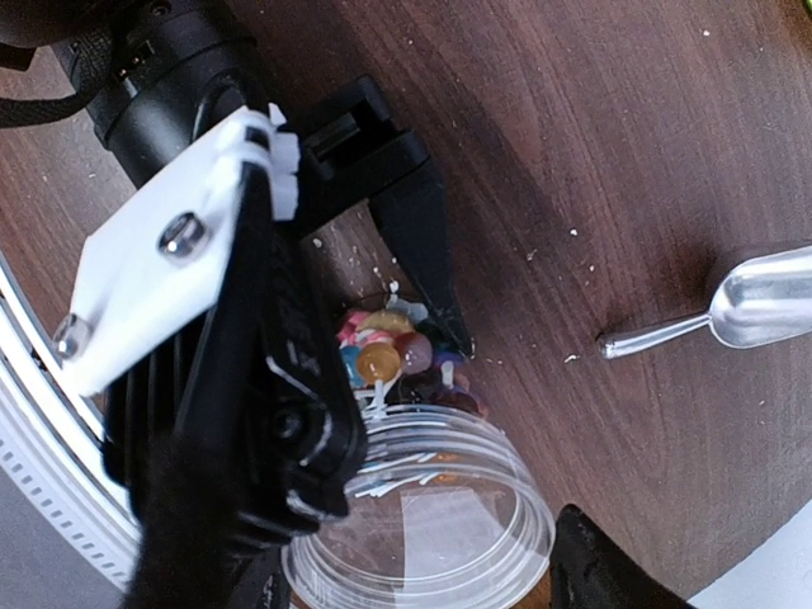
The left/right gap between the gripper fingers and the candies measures 11 millimeters left.
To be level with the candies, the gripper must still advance 56 millimeters.
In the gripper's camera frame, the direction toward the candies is up.
